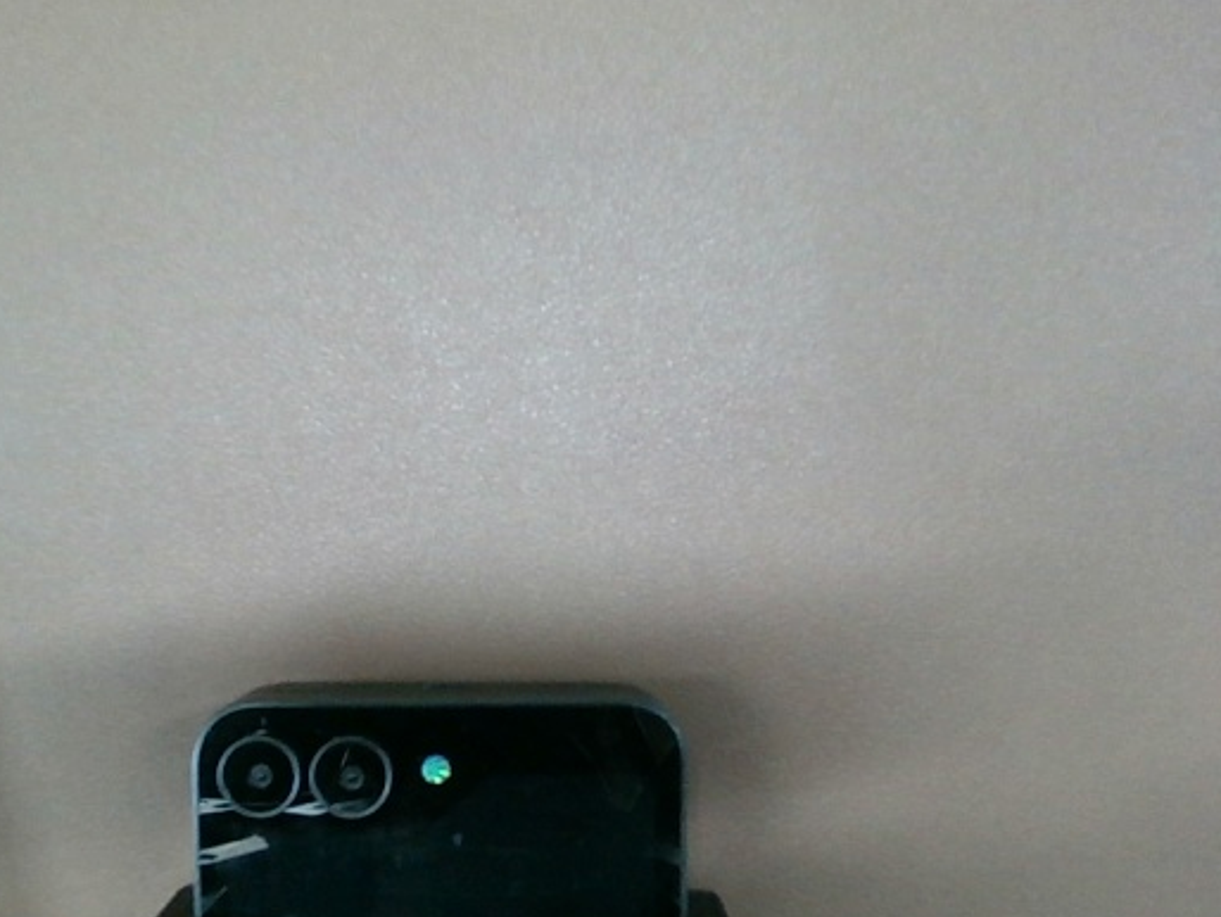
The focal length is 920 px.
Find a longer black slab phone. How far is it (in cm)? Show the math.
Location: (443, 863)
Edges: (200, 909), (682, 909)
Apparent size = 682 - 200 = 482 px
True size ≈ 6.8 cm
Distance from the camera = focal length × true size / apparent size = 920 × 6.8 / 482 = 13.0 cm
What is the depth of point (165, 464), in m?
0.143
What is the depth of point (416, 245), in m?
0.142
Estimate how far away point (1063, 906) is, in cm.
14.7
